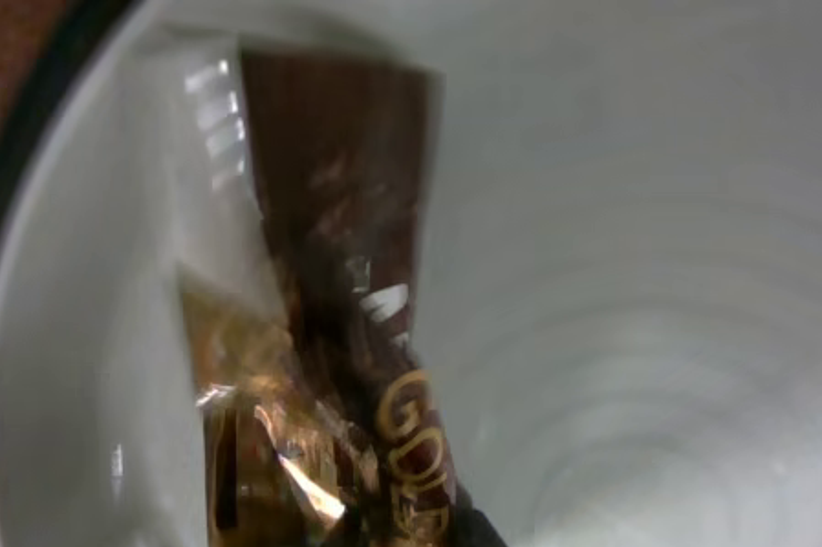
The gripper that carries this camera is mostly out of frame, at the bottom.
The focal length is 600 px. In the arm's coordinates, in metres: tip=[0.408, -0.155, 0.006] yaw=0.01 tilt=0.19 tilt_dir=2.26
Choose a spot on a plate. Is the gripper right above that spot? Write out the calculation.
Plate: pixel (707, 344)
Spot straight below the gripper: (413, 540)
Error right in the image ≈ 0.046 m
Error up in the image ≈ 0.031 m
Image right, in the arm's axes = (cos(yaw), sin(yaw)) = (cos(0.01), sin(0.01)) = (1.000, 0.010)
Image up, in the arm's axes = (-sin(yaw), cos(yaw)) = (-0.010, 1.000)
Move = error right × image right + error up × image up = 0.046 × (1.000, 0.010) + 0.031 × (-0.010, 1.000) = (0.046, 0.031) m
New position = tip + move = (0.408, -0.155) + (0.046, 0.031) = (0.454, -0.124) m
Distance to move = √(0.046² + 0.031²) = 0.055 m
Lined up (within 0.02 m)? 0.055 ≥ 0.02, so no
